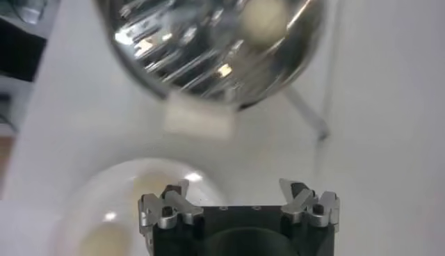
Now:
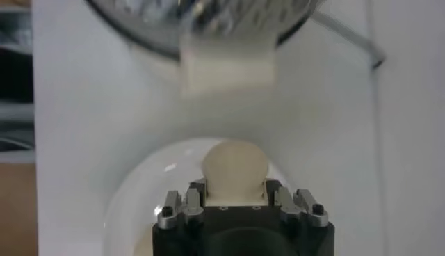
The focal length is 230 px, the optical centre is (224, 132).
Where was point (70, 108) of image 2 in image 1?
[62, 108]
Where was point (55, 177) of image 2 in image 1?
[28, 163]
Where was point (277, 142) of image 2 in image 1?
[230, 180]
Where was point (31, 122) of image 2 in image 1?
[9, 98]
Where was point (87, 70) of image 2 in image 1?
[87, 80]
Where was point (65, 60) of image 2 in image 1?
[72, 67]
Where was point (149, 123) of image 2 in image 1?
[127, 138]
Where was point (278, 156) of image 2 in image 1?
[227, 192]
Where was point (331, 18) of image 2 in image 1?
[296, 93]
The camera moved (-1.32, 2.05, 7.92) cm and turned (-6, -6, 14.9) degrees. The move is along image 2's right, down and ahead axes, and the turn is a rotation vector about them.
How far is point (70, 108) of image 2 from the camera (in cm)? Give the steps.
Same point in image 1: (62, 108)
Lens distortion: small
Without the rotation = (62, 108) rotated by (6, 6, -14.9) degrees = (91, 123)
Shift in x = 91 − 70 = 21 px
Pixels from centre = 91 − 224 = -133 px
Depth = (focal length × move right − pixels from centre × move ahead) / shift = (230 × (-1.32) − (-133) × 7.92) / 21 = (-303.6 − (-1053.36)) / 21 = 749.76 / 21 = 35.7 cm
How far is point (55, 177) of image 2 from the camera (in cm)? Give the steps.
Same point in image 1: (28, 163)
Lens distortion: small
Without the rotation = (28, 163) rotated by (6, 6, -14.9) degrees = (79, 179)
Shift in x = 79 − 55 = 24 px
Pixels from centre = 79 − 224 = -145 px
Depth = (focal length × move right − pixels from centre × move ahead) / shift = (230 × (-1.32) − (-145) × 7.92) / 24 = (-303.6 − (-1148.4)) / 24 = 844.8 / 24 = 35.2 cm
